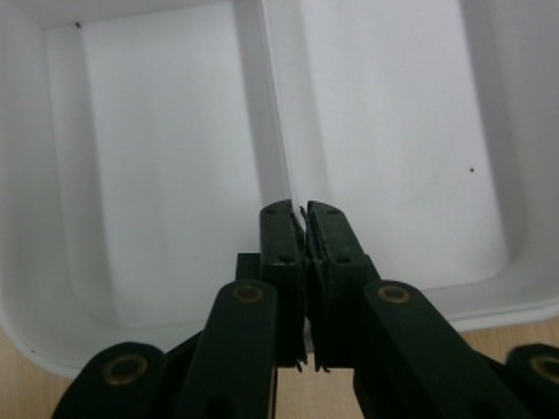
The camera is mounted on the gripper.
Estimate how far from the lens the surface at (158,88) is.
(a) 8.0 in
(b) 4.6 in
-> a
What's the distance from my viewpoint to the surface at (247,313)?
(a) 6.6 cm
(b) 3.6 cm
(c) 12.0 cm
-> a
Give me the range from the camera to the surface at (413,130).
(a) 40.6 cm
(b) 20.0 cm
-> b
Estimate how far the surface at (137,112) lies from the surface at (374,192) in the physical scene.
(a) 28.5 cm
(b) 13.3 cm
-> b
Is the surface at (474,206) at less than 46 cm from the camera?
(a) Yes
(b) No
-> a
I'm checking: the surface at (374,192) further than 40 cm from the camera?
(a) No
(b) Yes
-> a
